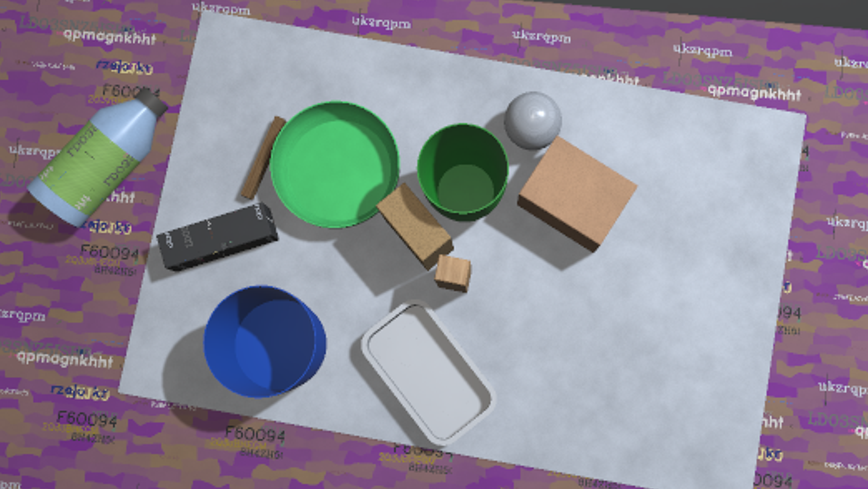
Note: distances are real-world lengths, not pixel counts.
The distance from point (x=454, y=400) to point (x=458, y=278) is 13.0cm.
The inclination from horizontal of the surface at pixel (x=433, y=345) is 0°.
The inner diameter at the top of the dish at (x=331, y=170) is 12.3cm.
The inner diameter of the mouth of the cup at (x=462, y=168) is 8.0cm.
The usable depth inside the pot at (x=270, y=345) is 7.5cm.
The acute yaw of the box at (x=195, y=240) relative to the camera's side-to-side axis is 17°.
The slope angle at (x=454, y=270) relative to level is 0°.
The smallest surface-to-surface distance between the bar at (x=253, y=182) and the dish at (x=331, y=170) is 0.9cm.
